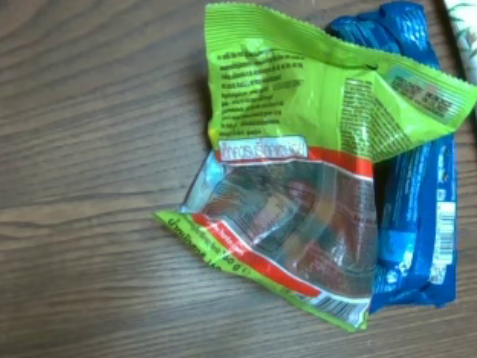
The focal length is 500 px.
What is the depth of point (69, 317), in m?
0.28
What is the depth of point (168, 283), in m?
0.29
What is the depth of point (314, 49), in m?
0.24
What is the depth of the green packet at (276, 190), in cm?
25.0
